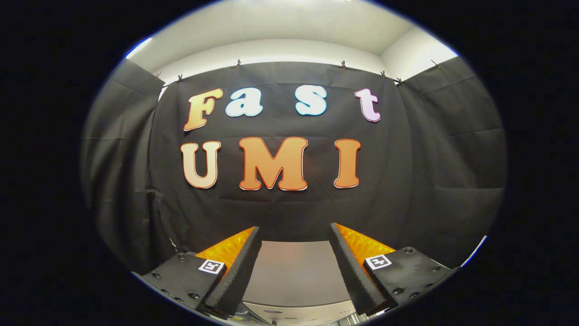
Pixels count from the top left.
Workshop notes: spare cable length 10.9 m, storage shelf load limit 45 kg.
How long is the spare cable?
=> 10.9 m
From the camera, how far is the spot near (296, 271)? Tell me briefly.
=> The depth is 277 mm.
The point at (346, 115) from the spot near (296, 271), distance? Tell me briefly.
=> The distance is about 922 mm.
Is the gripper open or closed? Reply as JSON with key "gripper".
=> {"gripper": "open"}
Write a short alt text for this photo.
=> A fisheye view of an open gripper facing colorful letters on a black curtain.
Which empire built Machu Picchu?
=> Machu Picchu was built by the Inca Empire.
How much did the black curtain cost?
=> The photo can't show what the curtain cost, so I can't tell.
